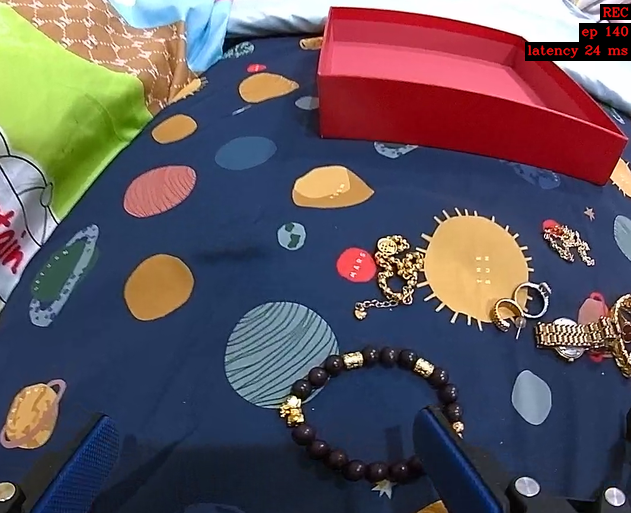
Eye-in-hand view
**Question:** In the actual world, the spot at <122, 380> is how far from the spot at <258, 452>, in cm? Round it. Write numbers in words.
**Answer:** seven centimetres

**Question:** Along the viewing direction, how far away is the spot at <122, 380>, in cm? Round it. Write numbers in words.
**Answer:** thirteen centimetres

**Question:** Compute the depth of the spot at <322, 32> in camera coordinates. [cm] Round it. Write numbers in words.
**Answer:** thirty-nine centimetres

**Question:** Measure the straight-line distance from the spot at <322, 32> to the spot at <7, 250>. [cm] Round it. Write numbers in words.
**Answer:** forty-one centimetres

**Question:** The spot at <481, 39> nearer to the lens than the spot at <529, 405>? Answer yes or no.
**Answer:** no

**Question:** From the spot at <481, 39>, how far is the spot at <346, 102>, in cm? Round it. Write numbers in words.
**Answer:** twenty-nine centimetres

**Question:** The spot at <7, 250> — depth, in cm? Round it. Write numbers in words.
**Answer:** eighteen centimetres

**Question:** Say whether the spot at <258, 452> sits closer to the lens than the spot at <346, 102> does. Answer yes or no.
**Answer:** yes

